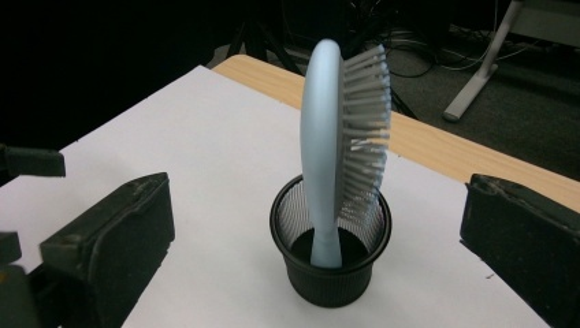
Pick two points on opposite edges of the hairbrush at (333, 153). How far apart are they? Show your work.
Real size ≈ 4.2 cm
Opposite edges: (301, 152), (386, 157)
Size in pixels = sqrt((386 - 301)^2 + (157 - 152)^2) = 85 px
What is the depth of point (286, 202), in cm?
24.8
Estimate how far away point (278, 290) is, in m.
0.29
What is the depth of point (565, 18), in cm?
115.9
